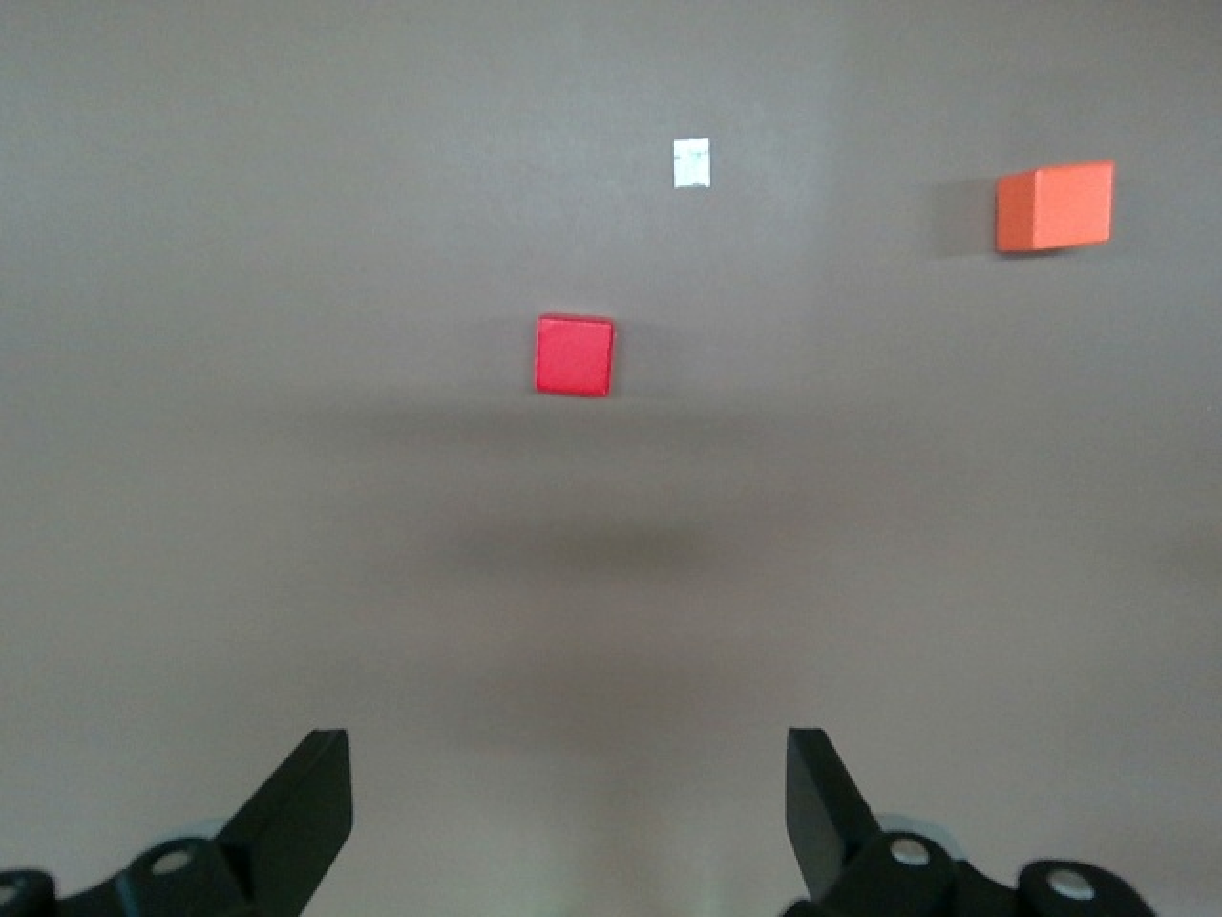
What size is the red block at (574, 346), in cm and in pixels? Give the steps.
Physical size ≈ 5.0 cm
Edge pixels: (572, 393), (576, 315)
Size in pixels = sqrt((576 - 572)^2 + (393 - 315)^2) = 78 px
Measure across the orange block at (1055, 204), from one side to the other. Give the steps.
Physical size ≈ 4.9 cm
Edge pixels: (1052, 167), (1059, 247)
Size in pixels = sqrt((1059 - 1052)^2 + (247 - 167)^2) = 80 px
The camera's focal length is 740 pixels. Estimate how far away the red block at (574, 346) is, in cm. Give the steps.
Depth = focal length * physical size / size in pixels = 740 * 5.0 / 78 = 47.4 cm
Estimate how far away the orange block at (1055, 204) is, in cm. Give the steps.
Depth = focal length * physical size / size in pixels = 740 * 4.9 / 80 = 45.3 cm
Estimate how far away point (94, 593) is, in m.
0.571
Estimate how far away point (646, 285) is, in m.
0.519
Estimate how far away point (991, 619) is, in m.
0.588
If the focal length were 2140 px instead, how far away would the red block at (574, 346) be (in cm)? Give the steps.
Depth = focal length * physical size / size in pixels = 2140 * 5.0 / 78 = 137.2 cm
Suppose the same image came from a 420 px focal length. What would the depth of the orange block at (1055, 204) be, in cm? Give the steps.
Depth = focal length * physical size / size in pixels = 420 * 4.9 / 80 = 25.7 cm
